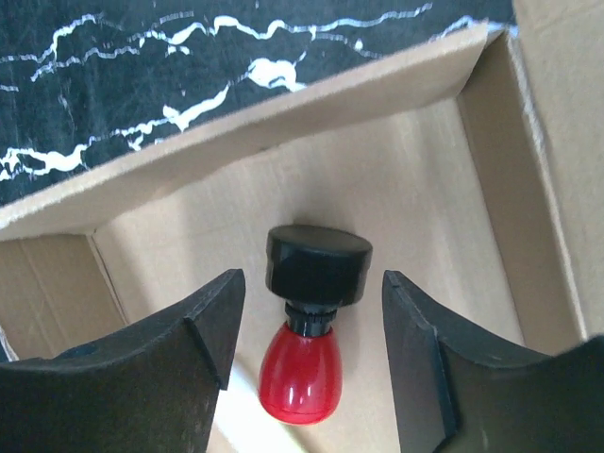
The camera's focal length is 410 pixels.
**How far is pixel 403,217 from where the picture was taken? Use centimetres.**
About 17.5 centimetres from the camera.

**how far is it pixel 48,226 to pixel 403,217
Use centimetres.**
14.1 centimetres or so.

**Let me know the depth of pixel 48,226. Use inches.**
Looks like 6.4 inches.

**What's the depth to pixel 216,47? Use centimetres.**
Looks like 17.9 centimetres.

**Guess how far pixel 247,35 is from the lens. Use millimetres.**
Estimated at 176 millimetres.

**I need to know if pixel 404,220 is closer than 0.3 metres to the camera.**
Yes.

